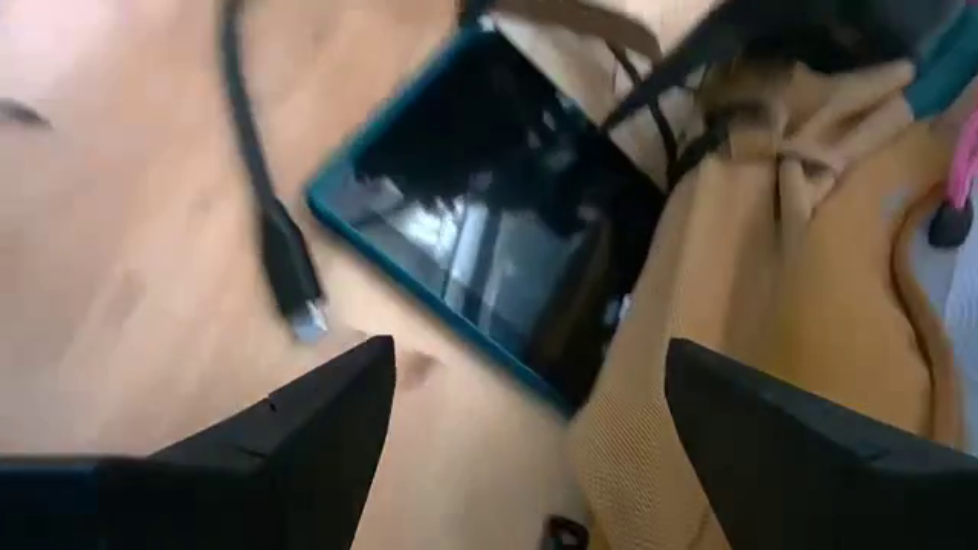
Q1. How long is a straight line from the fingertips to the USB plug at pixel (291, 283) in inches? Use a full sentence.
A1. The separation between the fingertips and the USB plug at pixel (291, 283) measures 2.8 inches.

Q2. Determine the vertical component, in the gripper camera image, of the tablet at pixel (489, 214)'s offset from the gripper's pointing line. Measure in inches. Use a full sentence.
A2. In the end effector frame, the vertical misalignment between the approach axis and the tablet at pixel (489, 214) is 0.5 inches up.

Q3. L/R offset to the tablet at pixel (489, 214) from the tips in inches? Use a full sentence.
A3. The lateral move that lines the hand up with the tablet at pixel (489, 214) is 0.4 inches to the left.

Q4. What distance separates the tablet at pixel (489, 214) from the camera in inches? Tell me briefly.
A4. The depth of the tablet at pixel (489, 214) is 6.9 inches.

